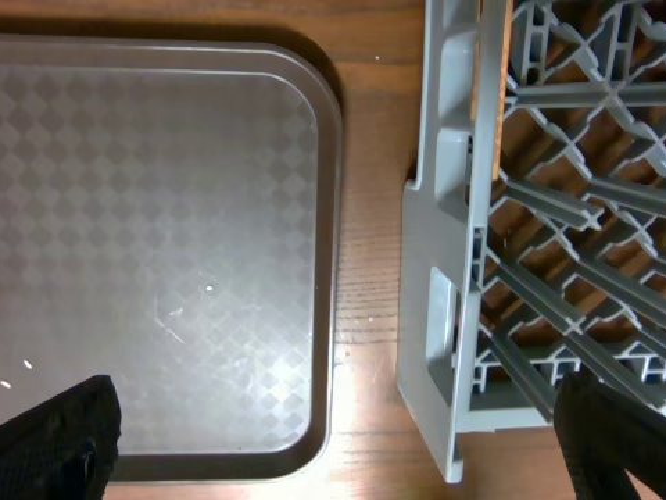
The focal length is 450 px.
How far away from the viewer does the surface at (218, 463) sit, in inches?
Close to 13.5 inches.

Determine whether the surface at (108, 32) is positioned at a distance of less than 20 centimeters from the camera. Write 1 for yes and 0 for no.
0

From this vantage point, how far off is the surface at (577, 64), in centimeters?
I'd estimate 25.4 centimeters.

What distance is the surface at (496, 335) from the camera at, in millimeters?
Roughly 310 millimeters from the viewpoint.

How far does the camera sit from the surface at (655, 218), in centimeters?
Close to 29.5 centimeters.

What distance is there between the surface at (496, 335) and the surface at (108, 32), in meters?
I get 0.305 meters.

